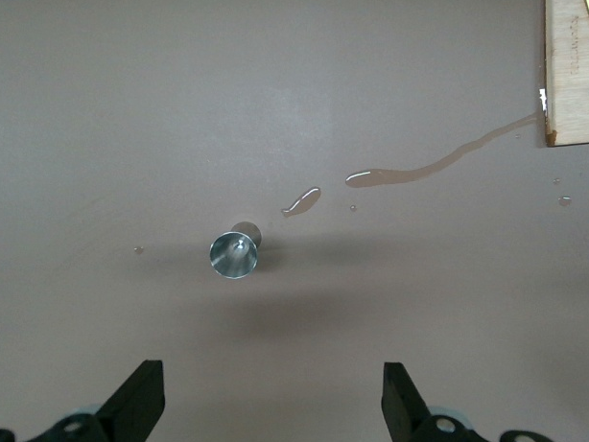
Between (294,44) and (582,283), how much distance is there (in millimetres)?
500

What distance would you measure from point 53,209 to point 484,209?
0.559 metres

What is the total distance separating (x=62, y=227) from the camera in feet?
1.564

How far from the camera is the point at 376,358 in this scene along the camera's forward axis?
507 millimetres

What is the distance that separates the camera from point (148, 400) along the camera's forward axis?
133 millimetres

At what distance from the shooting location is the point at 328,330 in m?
0.501

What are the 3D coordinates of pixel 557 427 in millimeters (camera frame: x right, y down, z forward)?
(382, 300, 526)

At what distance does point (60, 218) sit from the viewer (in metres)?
0.475

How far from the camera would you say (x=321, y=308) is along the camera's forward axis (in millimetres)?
497

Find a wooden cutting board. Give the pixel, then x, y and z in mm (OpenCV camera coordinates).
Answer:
[573, 70], at (341, -184, 451)

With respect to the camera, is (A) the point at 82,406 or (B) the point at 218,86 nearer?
(B) the point at 218,86

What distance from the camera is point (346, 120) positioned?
46.9 cm

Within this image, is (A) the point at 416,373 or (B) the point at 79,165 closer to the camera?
(B) the point at 79,165

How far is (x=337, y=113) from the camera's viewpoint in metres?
0.468

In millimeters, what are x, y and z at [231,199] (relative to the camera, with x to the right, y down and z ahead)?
(-80, -27, 477)

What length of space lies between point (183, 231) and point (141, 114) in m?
0.154

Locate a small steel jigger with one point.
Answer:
(234, 255)

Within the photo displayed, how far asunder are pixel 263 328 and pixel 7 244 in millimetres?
347
